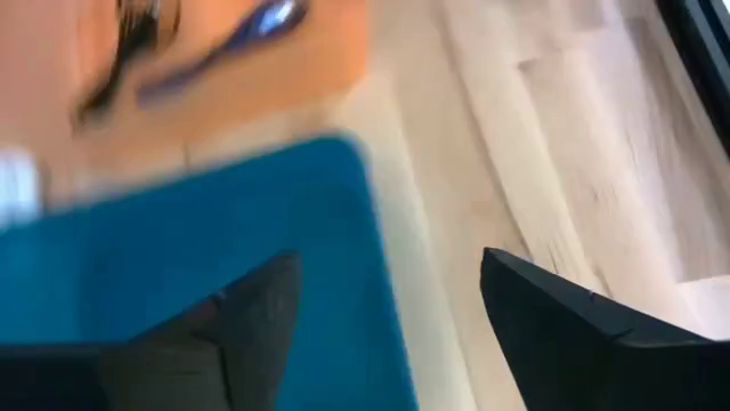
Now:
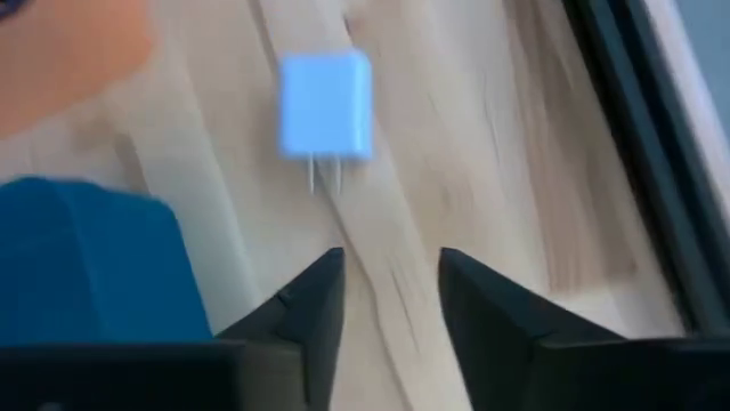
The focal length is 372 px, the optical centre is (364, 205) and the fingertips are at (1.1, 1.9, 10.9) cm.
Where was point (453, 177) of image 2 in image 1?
[600, 181]
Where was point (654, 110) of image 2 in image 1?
out of view
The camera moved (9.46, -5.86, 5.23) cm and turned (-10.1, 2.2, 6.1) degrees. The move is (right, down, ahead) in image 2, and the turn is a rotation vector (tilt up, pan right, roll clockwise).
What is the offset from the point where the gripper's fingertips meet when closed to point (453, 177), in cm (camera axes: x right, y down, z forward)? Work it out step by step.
Match in image 1: (600, 181)
Lens distortion: small
With the camera's turn undone = (600, 181) rotated by (10.1, -2.2, -6.1) degrees = (580, 90)
Disparity in x = 580 - 453 = 127 px
Pixels from centre = 580 - 364 = 216 px
Depth = (focal length * move right - pixels from centre * move ahead) / disparity = (372 * 9.46 - 216 * 5.23) / 127 = (3519.12 - 1129.68) / 127 = 2389.44 / 127 = 18.8 cm
Right of the camera = (x - centre x) * depth / focal length = (453 - 364) * 18.8 / 372 = 4.5 cm
Down from the camera = (y - centre y) * depth / focal length = (177 - 205) * 18.8 / 372 = -1.4 cm
From the fingertips = (right, down, depth) - fingertips = (4.5, -1.4, 18.8) - (1.1, 1.9, 10.9) = (3.4, -3.3, 7.9) cm
Between the fingers? no
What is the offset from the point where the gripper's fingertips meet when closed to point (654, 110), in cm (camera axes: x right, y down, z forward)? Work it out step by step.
Match in image 1: out of view, so can't triangulate
Depth by eye ≈ 15.2 cm
Right of the camera ≈ 12.0 cm
Down from the camera ≈ -4.0 cm
From the fingertips = (right, down, depth) - fingertips = (12.0, -4.0, 15.2) - (1.1, 1.9, 10.9) = (10.9, -5.9, 4.3) cm
Between the fingers? no
